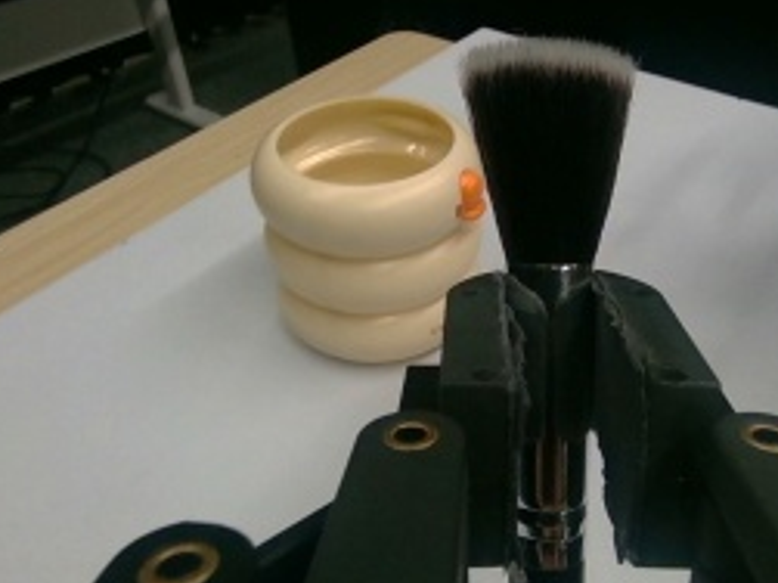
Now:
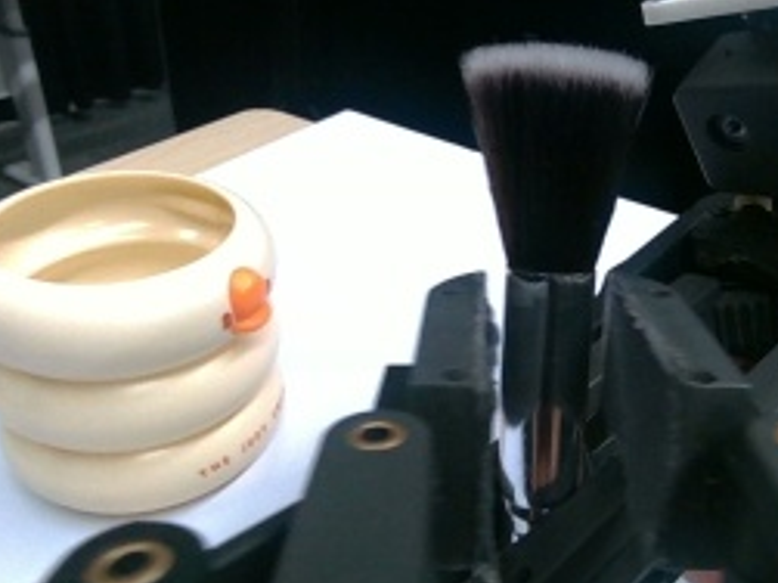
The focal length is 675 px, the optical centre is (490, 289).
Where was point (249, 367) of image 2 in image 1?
[465, 250]
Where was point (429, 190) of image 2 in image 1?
hidden
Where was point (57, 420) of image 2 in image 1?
[336, 288]
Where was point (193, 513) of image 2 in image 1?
hidden
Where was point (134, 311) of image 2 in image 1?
[398, 204]
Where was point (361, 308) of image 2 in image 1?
hidden
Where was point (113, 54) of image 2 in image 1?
out of view
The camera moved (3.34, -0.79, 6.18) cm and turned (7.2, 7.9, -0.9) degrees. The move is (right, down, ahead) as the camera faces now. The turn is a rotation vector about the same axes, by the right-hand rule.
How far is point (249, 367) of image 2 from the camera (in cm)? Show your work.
In image 1: (465, 250)
Lens distortion: small
With the camera's turn undone = (465, 250) rotated by (-7.2, -7.9, 0.9) degrees = (371, 334)
Disparity in x = 371 − 249 = 122 px
Pixels from centre = 371 − 490 = -119 px
Depth = (focal length × move right − pixels from centre × move ahead) / disparity = (675 × 3.34 − (-119) × 6.18) / 122 = (2254.5 − (-735.42)) / 122 = 2989.92 / 122 = 24.5 cm
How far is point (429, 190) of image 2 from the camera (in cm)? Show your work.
In image 1: hidden, so can't triangulate
Depth by eye ≈ 49.2 cm
